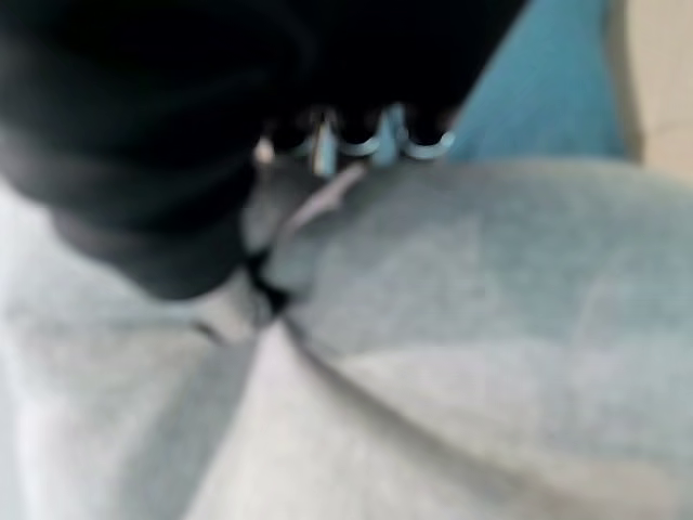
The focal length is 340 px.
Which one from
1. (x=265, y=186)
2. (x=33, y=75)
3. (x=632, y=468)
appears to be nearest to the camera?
(x=33, y=75)

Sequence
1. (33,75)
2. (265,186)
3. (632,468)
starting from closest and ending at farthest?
(33,75) < (632,468) < (265,186)

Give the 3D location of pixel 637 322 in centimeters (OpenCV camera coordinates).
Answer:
(6.3, 0.9, 7.1)

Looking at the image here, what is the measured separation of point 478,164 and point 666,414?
0.216 feet

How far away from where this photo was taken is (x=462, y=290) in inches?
3.12

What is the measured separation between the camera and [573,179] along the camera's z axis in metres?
0.078

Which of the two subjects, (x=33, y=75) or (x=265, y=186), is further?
(x=265, y=186)

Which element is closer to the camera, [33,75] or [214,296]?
[33,75]

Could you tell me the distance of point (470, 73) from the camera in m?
0.071

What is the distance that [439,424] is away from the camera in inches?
3.00

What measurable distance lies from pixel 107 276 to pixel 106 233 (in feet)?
0.134

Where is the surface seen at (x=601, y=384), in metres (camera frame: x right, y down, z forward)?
(0.056, 0.022, 0.071)

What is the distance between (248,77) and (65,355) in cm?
9.1

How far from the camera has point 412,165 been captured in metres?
0.091

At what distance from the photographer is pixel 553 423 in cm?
7.2

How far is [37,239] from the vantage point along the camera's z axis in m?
0.102

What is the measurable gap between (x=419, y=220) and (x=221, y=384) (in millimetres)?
68

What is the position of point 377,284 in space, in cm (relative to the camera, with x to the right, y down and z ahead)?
(1.2, 0.2, 8.3)

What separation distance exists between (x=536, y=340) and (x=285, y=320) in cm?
6.0

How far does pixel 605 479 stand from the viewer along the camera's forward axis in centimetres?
6.9

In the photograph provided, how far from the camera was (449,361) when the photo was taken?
0.256 ft

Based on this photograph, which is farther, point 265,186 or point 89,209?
point 265,186
